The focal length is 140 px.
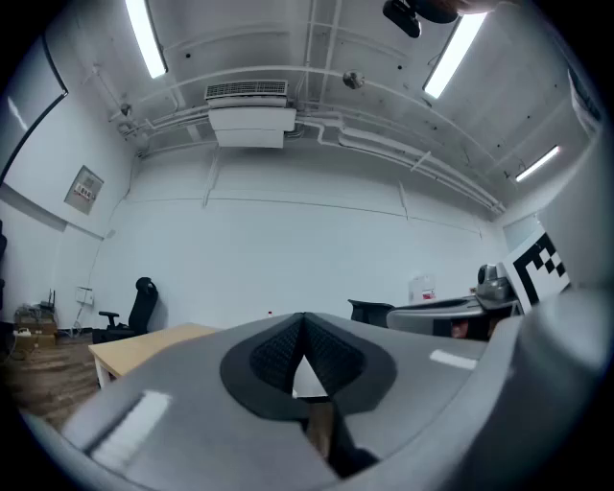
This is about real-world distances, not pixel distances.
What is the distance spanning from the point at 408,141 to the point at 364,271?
2.136 m

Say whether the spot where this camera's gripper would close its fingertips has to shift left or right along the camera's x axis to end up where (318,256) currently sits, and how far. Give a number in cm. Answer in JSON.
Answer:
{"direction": "right", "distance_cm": 13.2}

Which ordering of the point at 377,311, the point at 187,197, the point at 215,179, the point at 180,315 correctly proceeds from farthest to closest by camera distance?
1. the point at 215,179
2. the point at 187,197
3. the point at 180,315
4. the point at 377,311

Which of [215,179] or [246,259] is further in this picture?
[215,179]

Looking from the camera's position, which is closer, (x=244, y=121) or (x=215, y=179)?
(x=244, y=121)

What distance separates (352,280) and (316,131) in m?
2.226

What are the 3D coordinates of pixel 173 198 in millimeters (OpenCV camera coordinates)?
(-1650, -558, 1394)

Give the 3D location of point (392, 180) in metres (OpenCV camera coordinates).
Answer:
(1.423, -1.023, 2.036)

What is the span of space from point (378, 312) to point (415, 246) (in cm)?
156.3

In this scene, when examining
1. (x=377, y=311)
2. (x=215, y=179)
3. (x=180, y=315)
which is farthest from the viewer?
(x=215, y=179)

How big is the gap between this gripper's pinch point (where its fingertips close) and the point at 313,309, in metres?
1.325

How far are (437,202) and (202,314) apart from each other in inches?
152.71

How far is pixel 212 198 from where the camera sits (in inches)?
58.26

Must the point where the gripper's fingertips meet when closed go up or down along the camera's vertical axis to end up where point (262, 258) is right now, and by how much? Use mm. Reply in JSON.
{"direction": "down", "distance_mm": 93}

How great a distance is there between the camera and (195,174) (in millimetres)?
1540

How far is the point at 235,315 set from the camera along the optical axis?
46.63 inches

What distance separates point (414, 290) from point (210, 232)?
7.794 ft

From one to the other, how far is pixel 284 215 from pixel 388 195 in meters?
1.547

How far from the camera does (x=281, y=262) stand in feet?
4.577

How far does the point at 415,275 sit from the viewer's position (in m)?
1.577

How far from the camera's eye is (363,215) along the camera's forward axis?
67.32 inches

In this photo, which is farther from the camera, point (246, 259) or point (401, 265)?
point (401, 265)

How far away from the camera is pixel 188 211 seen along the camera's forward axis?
1387 mm

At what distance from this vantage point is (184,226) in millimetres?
1329

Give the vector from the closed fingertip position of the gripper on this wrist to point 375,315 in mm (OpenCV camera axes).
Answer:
(368, 336, 573)

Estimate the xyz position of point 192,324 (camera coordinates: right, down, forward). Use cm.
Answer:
(-106.4, 76.7, 105.3)

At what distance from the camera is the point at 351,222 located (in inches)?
65.09
